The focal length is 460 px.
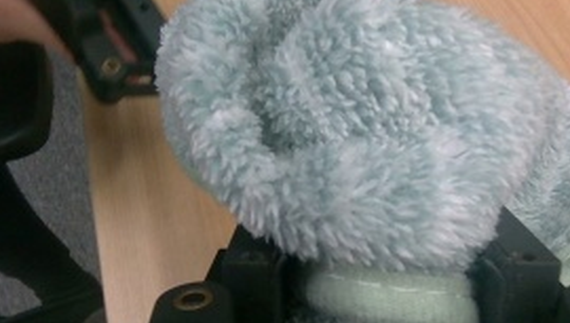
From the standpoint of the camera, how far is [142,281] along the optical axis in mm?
269

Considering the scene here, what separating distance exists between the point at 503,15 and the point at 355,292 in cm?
31.8

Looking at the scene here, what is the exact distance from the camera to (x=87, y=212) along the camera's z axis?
979 millimetres

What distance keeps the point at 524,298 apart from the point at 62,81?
123.7cm

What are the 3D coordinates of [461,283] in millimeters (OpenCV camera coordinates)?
(31, 22, 77)

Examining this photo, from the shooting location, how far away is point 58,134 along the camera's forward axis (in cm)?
108.0

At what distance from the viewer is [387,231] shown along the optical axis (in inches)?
2.91

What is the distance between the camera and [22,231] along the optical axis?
38.8cm

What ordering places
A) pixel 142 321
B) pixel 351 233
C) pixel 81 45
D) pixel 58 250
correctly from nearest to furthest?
pixel 351 233
pixel 81 45
pixel 142 321
pixel 58 250

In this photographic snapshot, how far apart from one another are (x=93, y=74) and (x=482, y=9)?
28.2 cm

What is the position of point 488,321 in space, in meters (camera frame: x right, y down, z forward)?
(0.035, 0.027, 0.073)

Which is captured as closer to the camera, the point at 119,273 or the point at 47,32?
the point at 47,32

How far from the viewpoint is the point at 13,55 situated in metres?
0.28

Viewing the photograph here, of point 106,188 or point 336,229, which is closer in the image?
point 336,229

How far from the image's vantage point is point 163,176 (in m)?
0.30

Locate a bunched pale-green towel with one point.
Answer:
[357, 134]

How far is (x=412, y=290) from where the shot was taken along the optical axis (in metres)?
0.08

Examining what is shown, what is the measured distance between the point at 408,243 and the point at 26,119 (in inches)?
9.77
